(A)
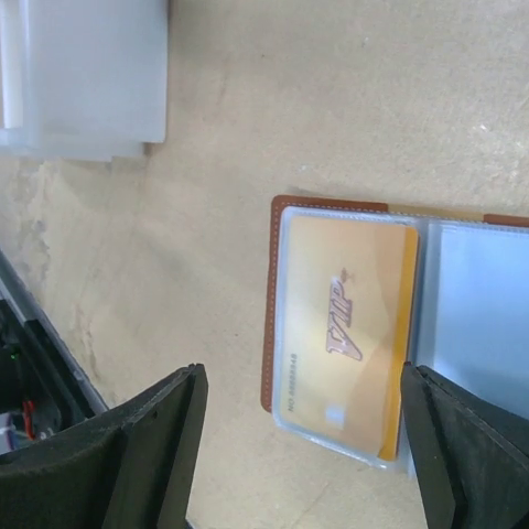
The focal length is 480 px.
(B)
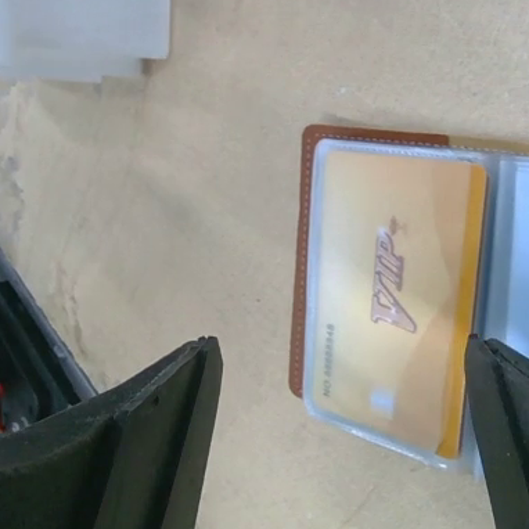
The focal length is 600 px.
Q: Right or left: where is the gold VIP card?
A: right
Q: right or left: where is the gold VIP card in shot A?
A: right
